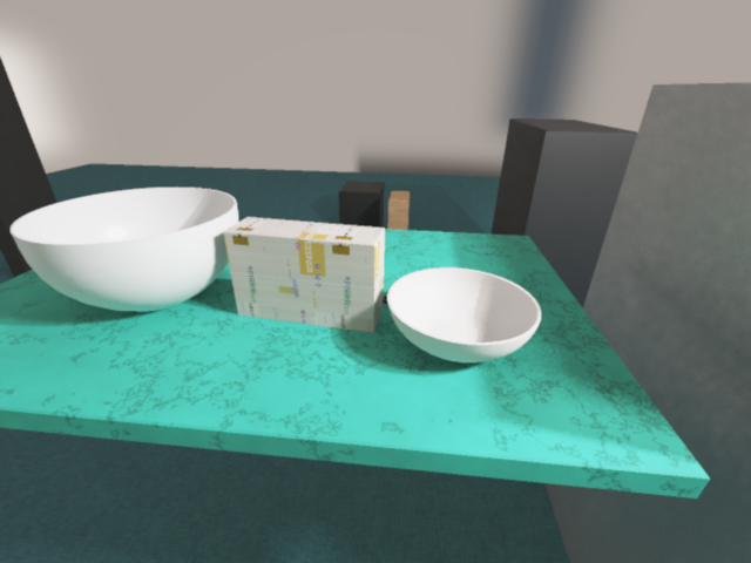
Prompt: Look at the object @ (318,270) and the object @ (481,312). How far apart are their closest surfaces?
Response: 0.016 metres

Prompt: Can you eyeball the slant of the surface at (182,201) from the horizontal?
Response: 86°

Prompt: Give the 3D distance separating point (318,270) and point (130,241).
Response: 0.204 metres

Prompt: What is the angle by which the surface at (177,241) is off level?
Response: 89°

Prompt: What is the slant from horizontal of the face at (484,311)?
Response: 38°

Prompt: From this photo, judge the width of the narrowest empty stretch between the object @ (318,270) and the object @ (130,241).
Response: 0.016 metres

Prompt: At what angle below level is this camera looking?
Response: 27°

